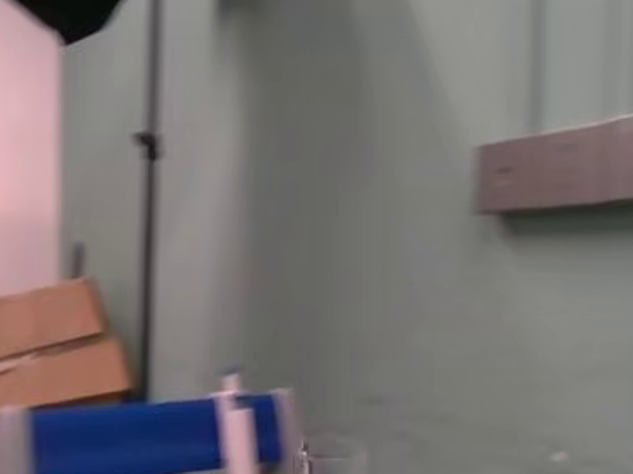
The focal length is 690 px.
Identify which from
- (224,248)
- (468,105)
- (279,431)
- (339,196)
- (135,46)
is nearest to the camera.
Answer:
(279,431)

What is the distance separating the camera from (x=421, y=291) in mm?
1006

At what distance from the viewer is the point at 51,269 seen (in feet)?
8.538

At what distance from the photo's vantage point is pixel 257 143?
140.7 centimetres

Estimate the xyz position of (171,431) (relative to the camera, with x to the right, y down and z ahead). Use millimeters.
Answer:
(-137, 183, 628)

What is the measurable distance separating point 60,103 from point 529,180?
2.214m

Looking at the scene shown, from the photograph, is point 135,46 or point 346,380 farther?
point 135,46

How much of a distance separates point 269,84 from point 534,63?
625 mm

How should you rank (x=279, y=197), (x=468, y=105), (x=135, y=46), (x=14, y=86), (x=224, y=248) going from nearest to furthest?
(x=468, y=105) < (x=279, y=197) < (x=224, y=248) < (x=135, y=46) < (x=14, y=86)

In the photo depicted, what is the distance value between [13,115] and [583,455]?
94.46 inches

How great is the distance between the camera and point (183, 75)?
1.700 m

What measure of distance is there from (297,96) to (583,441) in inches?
31.11

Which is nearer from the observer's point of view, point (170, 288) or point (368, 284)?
point (368, 284)

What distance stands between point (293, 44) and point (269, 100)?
0.119 m

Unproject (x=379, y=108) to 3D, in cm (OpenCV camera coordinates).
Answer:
(9.6, -19.7, 110.3)

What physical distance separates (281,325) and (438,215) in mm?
443

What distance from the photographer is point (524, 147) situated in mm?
836

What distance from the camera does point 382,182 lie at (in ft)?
3.575

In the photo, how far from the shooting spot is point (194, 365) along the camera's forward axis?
159.4 centimetres

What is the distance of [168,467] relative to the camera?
617 mm

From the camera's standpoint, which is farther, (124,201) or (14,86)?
(14,86)

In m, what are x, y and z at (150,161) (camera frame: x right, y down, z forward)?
(-0.273, -0.124, 1.143)

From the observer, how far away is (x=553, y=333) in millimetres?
821
